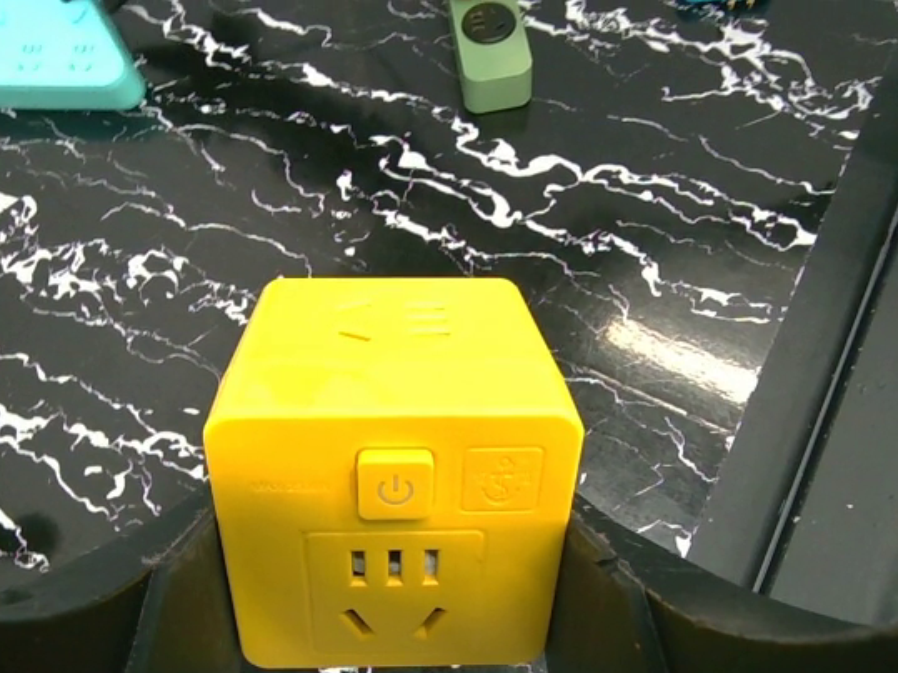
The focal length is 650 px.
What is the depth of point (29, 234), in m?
0.460
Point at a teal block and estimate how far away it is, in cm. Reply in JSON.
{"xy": [32, 52], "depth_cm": 47.0}
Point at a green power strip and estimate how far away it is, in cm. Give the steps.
Location: (495, 65)
Opposite edges: (458, 57), (528, 47)
Size in pixels = √((528 − 458)² + (57 − 47)²) = 71 px
True size ≈ 4.7 cm
Distance from the camera = focal length × true size ÷ size in pixels = 650 × 4.7 ÷ 71 = 43.0 cm
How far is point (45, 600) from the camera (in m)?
0.072
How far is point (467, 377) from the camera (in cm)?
10.5
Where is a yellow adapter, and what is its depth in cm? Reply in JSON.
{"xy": [395, 427], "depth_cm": 9.7}
